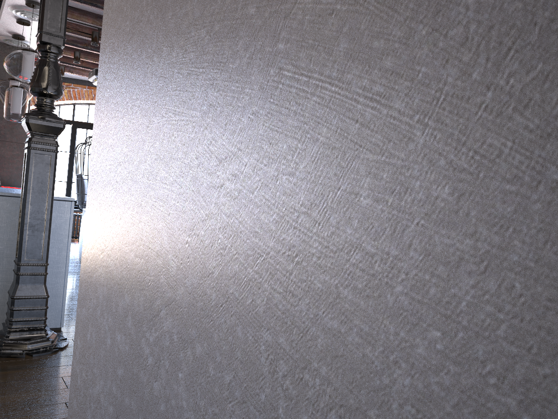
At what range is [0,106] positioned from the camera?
5350 mm

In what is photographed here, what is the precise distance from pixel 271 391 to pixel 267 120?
0.83ft

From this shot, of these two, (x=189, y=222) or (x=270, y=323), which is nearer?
(x=270, y=323)

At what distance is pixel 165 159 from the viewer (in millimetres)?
694

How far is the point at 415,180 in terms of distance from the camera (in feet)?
1.03

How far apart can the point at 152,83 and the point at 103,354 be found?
497mm

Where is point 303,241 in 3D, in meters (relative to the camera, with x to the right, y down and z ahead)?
(0.02, 0.02, 0.41)

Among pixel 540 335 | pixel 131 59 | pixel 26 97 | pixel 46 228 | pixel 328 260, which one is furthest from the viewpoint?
pixel 26 97

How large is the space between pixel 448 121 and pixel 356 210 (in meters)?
0.09

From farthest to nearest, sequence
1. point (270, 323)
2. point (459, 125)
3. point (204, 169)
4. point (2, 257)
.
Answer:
point (2, 257)
point (204, 169)
point (270, 323)
point (459, 125)

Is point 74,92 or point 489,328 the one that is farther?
point 74,92

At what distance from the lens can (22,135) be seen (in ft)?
18.0

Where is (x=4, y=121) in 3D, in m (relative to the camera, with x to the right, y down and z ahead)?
(-3.05, -1.01, 5.38)

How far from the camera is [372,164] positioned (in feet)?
1.14

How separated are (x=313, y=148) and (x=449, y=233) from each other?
0.15 m

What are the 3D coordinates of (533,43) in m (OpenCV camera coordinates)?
(0.13, -0.09, 0.26)

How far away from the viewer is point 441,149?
0.30 metres

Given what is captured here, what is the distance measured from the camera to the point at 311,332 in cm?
39

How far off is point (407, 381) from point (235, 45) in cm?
40

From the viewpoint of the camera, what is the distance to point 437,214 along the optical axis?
0.30 meters

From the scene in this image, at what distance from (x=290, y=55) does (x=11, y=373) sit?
7.98 ft

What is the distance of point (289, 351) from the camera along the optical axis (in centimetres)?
42

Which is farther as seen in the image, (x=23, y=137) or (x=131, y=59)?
(x=23, y=137)
